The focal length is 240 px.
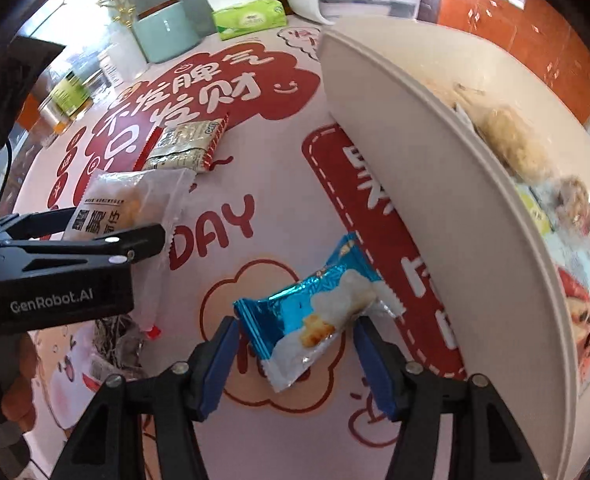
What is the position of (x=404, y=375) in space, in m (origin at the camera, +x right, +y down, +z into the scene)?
(0.039, 0.048, 0.069)

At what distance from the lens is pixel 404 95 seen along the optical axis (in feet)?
0.267

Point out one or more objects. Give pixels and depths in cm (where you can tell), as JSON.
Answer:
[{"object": "blue foil snack", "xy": [315, 313], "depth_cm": 10.3}, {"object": "clear packet", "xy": [126, 207]}, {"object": "white bin", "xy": [432, 184], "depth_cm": 9.3}]

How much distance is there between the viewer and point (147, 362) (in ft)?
0.391

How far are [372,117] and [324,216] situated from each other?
69 mm

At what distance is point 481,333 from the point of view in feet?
0.265

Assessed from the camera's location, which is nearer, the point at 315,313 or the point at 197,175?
the point at 315,313

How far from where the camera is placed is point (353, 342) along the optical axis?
117mm

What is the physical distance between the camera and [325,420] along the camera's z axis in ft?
0.330

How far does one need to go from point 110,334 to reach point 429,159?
197mm

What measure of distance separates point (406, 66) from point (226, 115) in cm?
17.6

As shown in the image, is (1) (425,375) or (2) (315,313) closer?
(1) (425,375)

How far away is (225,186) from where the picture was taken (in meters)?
0.166

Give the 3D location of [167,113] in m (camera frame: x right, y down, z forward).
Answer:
(-0.150, -0.153, 0.226)

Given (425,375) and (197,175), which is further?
(197,175)

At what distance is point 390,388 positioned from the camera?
6.5cm

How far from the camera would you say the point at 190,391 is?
64 millimetres

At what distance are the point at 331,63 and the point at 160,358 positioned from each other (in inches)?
8.78
